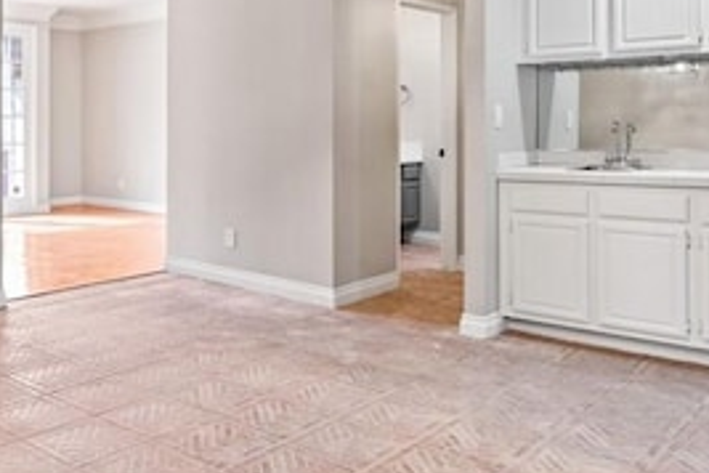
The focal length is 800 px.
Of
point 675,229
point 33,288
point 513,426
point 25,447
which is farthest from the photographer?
point 33,288

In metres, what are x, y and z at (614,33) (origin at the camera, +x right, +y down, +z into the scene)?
(1.37, -1.12, 4.59)

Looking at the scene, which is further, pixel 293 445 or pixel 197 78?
pixel 197 78

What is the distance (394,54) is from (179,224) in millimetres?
2052

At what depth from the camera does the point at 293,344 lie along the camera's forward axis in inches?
176

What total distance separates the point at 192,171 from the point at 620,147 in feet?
9.45

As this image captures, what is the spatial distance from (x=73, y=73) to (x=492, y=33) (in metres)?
7.65

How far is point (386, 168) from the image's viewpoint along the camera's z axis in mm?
5755

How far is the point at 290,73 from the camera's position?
5363mm

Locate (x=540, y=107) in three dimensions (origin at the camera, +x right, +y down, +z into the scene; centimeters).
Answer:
(110, -81, 515)

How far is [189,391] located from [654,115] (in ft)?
10.4

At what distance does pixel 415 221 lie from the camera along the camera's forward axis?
8070 mm

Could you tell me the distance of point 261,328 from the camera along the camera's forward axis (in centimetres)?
475

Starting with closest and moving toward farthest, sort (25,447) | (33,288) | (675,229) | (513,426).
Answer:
(25,447)
(513,426)
(675,229)
(33,288)

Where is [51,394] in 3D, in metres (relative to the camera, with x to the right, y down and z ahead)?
(-1.34, 0.70, 3.46)

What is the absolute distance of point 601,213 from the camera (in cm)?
452

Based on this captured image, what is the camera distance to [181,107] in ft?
19.6

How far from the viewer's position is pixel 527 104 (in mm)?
5049

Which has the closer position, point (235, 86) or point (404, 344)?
point (404, 344)

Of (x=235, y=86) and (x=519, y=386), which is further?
(x=235, y=86)

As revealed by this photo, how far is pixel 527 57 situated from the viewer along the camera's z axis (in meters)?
4.88

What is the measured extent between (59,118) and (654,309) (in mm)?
8426

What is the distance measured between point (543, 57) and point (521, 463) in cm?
258
